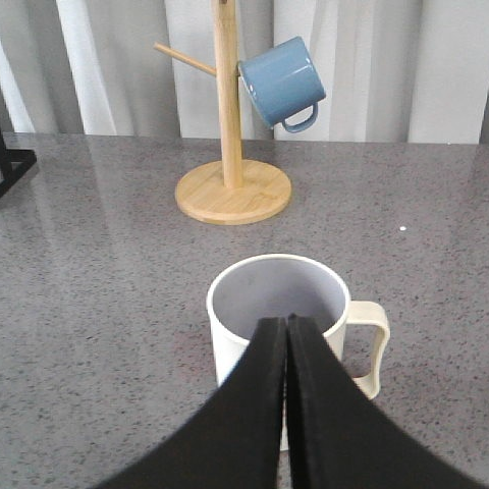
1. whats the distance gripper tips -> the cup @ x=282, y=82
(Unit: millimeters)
~405 millimetres
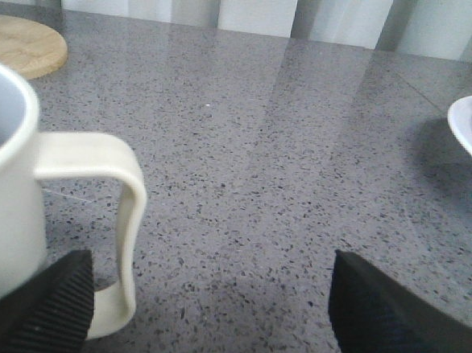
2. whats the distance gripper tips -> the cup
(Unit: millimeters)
~70 millimetres
